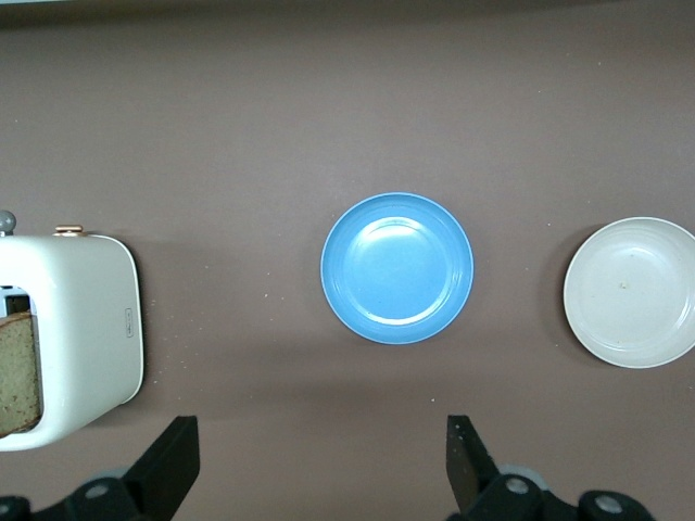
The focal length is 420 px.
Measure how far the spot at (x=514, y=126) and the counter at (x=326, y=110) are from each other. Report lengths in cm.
Approximately 25.4 centimetres.

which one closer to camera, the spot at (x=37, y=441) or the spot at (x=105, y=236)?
The spot at (x=37, y=441).

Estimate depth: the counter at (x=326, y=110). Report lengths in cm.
Approximately 56.7 centimetres.

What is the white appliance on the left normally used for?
Toasting bread

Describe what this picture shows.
Two black gripper fingers reach over a brownish-grey surface holding a blue plate, a white plate and a white toaster with bread in it.

